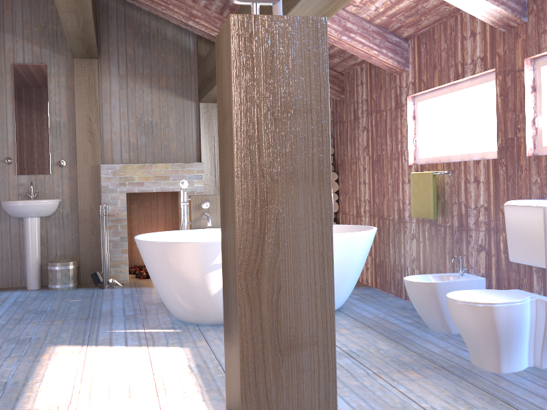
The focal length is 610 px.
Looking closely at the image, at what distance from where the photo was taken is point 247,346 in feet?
5.07

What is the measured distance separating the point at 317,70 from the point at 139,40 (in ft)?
18.5

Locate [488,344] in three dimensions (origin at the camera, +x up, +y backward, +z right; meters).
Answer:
(-0.74, -3.29, 1.14)

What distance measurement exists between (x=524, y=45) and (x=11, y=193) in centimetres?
521

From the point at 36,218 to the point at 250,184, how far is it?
17.6 feet

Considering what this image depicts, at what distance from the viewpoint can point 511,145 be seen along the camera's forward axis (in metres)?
3.83

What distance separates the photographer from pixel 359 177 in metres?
6.28

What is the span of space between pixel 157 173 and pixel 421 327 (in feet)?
11.4

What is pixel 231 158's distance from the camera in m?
1.56

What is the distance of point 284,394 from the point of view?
61.9 inches

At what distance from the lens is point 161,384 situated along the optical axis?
3.21 m

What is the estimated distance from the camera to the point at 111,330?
445 centimetres

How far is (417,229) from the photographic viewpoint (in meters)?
5.10

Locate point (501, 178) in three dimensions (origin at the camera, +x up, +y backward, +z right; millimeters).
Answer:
(170, -3943, 1456)

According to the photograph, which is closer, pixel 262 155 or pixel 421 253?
pixel 262 155

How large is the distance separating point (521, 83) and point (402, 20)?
1.38 meters

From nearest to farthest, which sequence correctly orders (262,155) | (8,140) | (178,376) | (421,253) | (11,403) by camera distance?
(262,155) → (11,403) → (178,376) → (421,253) → (8,140)

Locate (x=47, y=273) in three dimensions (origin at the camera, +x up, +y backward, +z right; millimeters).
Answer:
(-753, -6574, -2468)

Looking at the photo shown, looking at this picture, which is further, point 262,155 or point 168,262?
point 168,262

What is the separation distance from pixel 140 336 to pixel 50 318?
1085 mm

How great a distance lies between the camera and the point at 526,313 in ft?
10.9

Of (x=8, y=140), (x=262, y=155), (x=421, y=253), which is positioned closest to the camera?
(x=262, y=155)
